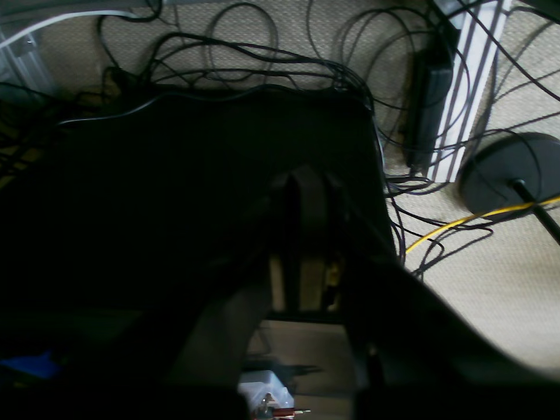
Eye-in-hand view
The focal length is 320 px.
**Please tell me the depth of the point at (519, 291) as seen from the camera. (in centimetres)**
88 centimetres

**Please report the distance between the lens and the point at (13, 320). (in centimetres)**
30 centimetres

**The point at (514, 217) from the point at (519, 291), distance in centimetres?**
31 centimetres

**How far back from the lens is the point at (505, 233) in centimetres?**
77 centimetres

**What distance is the point at (278, 364) from the camera at in centimetres?**
32 centimetres

